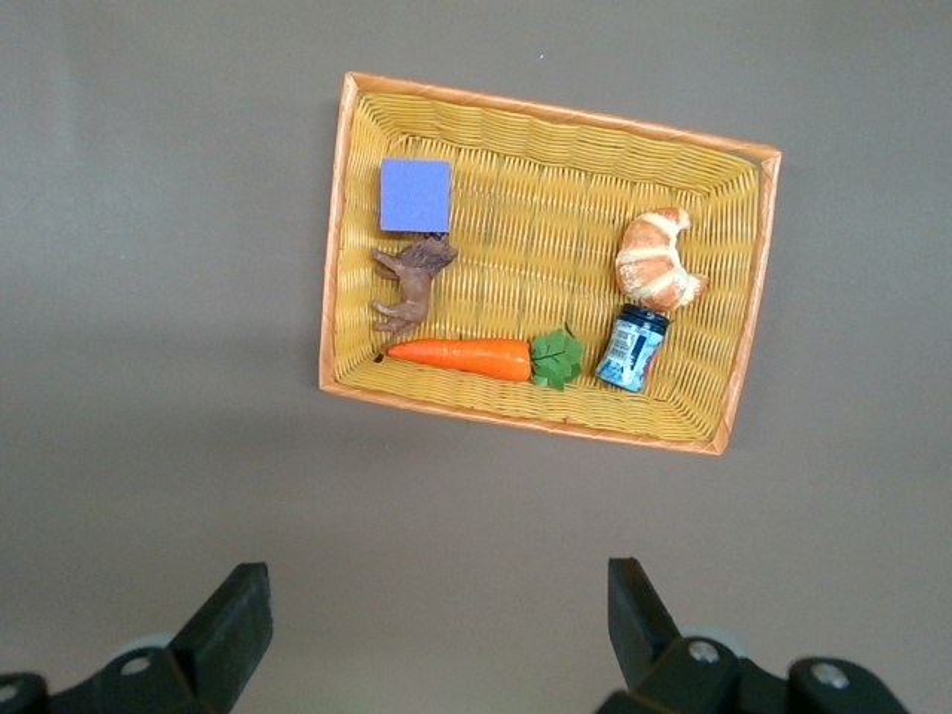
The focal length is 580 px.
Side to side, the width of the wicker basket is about 15 in.
